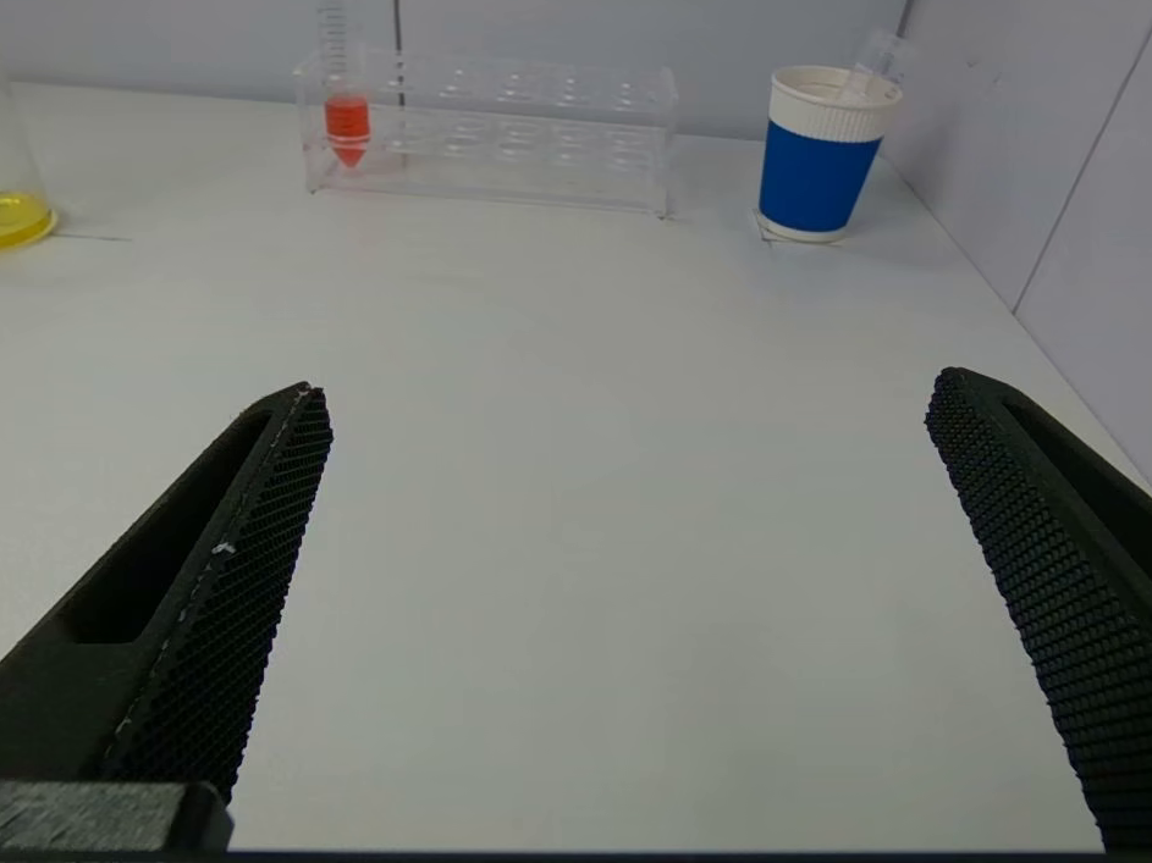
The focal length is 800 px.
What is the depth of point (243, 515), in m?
0.095
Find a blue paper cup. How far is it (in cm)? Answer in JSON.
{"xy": [825, 132], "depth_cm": 45.9}
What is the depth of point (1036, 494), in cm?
9.7
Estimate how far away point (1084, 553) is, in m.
0.088
